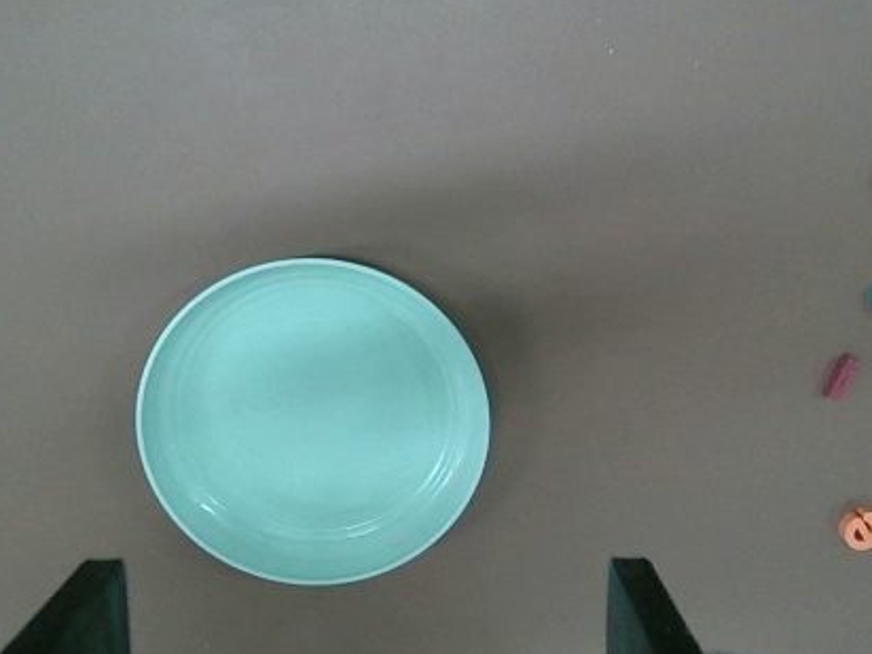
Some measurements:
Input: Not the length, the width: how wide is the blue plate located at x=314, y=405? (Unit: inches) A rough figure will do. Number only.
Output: 8
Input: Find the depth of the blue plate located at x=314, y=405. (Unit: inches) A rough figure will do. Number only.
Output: 19
